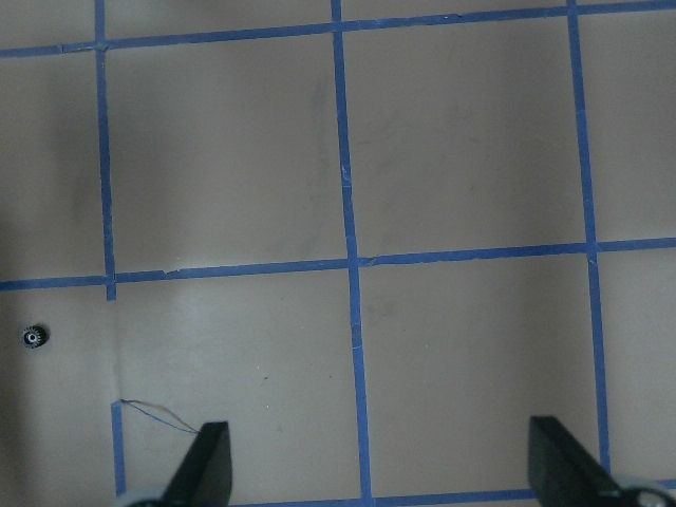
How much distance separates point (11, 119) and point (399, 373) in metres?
0.474

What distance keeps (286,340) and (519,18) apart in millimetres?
400

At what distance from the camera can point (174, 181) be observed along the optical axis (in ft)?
1.634

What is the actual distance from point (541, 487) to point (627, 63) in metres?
0.496

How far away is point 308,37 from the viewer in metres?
0.498

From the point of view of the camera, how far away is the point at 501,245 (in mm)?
491

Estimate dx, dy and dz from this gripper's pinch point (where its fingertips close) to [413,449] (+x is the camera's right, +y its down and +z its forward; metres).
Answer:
(0.061, 0.137, 0.329)

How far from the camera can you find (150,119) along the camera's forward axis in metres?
0.499

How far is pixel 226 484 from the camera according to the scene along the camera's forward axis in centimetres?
14.0

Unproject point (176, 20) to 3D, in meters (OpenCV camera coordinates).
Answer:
(-0.167, -0.238, 0.501)

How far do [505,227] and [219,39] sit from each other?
1.136ft

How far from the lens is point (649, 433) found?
48.5 cm

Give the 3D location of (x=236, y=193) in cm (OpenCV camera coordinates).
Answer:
(-10.5, -6.0, 49.7)

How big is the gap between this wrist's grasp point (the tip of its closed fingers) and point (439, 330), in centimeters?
34.2

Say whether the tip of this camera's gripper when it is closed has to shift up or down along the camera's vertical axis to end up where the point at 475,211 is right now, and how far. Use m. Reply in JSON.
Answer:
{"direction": "up", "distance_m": 0.099}

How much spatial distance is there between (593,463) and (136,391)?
47.1 cm

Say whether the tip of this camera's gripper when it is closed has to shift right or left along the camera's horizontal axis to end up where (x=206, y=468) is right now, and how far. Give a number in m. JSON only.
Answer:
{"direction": "left", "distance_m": 0.045}

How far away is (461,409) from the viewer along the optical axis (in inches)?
19.24

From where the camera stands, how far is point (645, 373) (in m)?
0.486

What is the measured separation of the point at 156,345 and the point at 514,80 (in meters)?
0.448

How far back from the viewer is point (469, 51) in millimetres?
495

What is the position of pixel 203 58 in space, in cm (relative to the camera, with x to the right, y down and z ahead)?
(-13.9, -19.8, 49.9)
